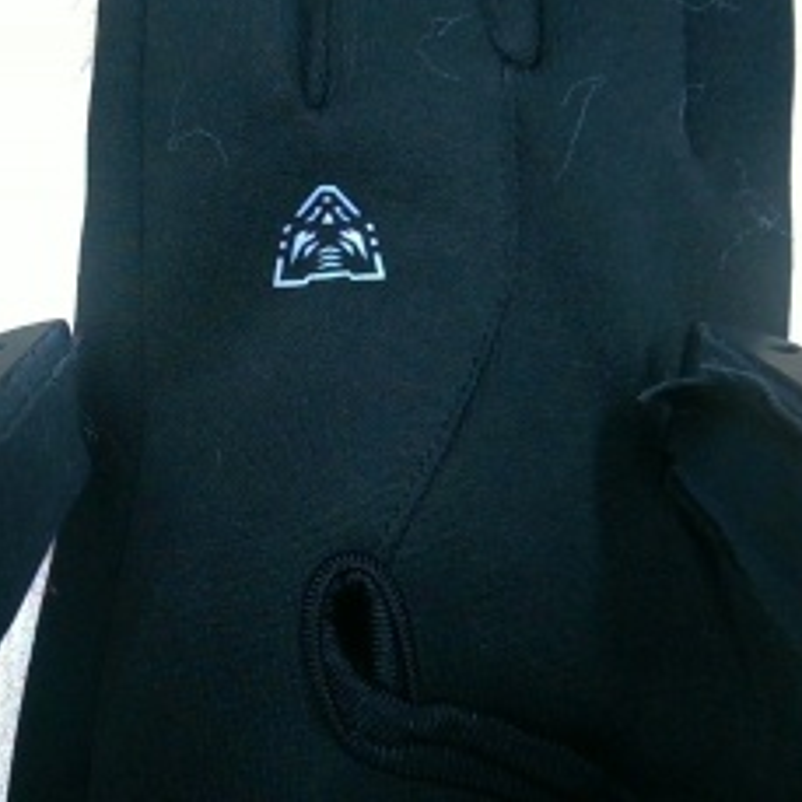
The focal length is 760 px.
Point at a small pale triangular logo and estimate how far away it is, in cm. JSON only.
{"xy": [330, 239], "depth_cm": 10.4}
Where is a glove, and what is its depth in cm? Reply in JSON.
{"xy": [422, 418], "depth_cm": 9.6}
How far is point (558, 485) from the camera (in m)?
0.096
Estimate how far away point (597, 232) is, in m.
0.104
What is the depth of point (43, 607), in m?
0.095
